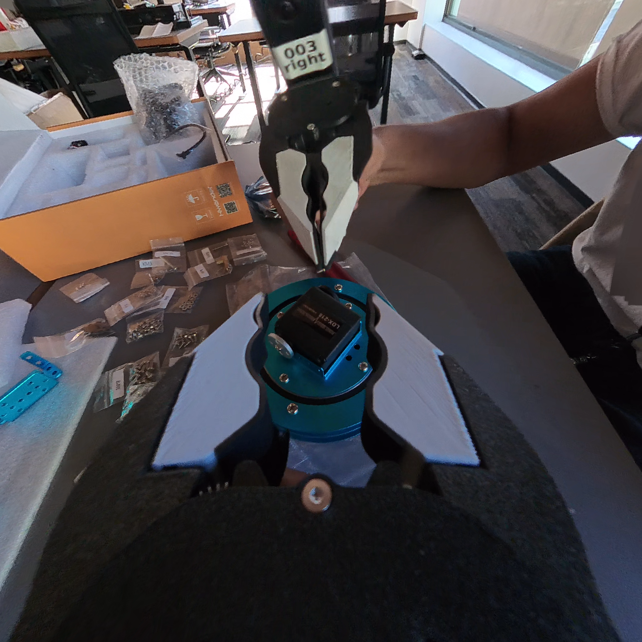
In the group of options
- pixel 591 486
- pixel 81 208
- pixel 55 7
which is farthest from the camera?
pixel 55 7

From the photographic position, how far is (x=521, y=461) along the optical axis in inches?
2.42

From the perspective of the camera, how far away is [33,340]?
0.298 metres

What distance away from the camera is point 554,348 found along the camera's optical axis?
9.88 inches

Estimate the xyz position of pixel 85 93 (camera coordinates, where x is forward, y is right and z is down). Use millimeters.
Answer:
(1637, -1432, -1385)

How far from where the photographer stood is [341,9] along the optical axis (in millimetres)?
1509

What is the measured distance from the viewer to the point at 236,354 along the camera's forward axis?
91 millimetres

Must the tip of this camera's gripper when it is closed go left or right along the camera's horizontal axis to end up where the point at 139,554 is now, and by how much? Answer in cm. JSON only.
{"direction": "left", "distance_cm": 3.0}

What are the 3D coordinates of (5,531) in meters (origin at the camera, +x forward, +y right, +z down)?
(0.191, -0.223, 0.149)

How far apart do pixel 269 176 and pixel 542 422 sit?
290 mm

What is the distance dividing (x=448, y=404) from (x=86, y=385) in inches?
12.56

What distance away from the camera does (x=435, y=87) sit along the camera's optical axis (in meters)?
3.093

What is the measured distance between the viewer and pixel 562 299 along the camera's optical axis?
46.5 centimetres

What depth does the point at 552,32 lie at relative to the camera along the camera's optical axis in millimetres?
1811

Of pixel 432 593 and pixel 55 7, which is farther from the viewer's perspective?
pixel 55 7

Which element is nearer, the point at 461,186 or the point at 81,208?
the point at 81,208

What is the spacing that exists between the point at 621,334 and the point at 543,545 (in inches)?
20.80

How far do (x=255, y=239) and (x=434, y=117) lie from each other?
304.9cm

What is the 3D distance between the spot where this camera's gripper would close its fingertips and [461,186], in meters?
0.374

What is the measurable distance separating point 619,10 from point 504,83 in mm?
918

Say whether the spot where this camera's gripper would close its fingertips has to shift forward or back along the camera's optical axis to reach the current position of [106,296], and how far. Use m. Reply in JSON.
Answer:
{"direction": "forward", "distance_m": 0.180}

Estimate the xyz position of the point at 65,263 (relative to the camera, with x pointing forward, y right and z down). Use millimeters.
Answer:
(347, -329, -74)

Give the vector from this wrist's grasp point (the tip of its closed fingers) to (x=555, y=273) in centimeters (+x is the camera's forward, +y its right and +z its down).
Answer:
(33.5, 42.4, -7.1)

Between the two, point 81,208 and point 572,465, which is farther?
point 81,208

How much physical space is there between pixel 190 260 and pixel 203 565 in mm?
373

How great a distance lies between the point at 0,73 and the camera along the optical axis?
226.0 cm

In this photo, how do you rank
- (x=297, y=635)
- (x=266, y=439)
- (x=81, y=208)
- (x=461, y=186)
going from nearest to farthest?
(x=297, y=635)
(x=266, y=439)
(x=81, y=208)
(x=461, y=186)
